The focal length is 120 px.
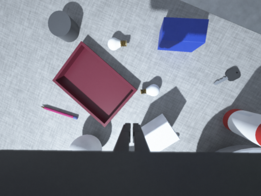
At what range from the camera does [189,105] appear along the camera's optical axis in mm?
253

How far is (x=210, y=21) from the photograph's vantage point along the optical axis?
233 mm

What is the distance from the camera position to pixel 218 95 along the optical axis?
245 millimetres

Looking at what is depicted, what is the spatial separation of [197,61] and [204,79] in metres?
0.039

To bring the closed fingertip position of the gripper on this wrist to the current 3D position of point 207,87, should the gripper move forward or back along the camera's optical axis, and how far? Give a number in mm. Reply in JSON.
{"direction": "forward", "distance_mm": 111}

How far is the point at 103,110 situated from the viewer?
270 millimetres

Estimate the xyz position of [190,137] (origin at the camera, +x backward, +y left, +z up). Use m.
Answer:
(-0.259, -0.128, -0.085)

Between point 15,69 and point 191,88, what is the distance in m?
0.404

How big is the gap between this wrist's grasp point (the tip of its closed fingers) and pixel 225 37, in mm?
255

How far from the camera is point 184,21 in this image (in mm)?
188

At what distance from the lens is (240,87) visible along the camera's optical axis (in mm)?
239

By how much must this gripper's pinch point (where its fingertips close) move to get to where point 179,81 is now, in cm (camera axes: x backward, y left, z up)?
(-11.5, -10.0, 6.7)

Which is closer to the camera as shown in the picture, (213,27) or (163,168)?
(163,168)

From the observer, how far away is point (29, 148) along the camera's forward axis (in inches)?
11.97

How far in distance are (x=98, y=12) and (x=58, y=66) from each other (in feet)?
0.481

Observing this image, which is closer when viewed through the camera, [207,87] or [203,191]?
[203,191]

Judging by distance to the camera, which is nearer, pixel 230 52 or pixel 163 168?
pixel 163 168

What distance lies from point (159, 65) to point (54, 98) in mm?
252

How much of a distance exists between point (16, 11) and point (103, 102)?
284 millimetres

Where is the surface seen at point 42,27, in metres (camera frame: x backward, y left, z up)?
(-0.269, 0.196, 0.157)

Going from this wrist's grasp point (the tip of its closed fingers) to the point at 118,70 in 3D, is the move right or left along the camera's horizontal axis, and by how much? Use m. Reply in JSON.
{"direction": "left", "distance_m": 0.027}

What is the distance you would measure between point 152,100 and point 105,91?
4.15 inches

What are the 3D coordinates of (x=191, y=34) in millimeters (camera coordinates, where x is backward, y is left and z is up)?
(-188, -96, 100)

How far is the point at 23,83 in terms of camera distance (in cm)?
28.8

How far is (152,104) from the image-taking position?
261 mm
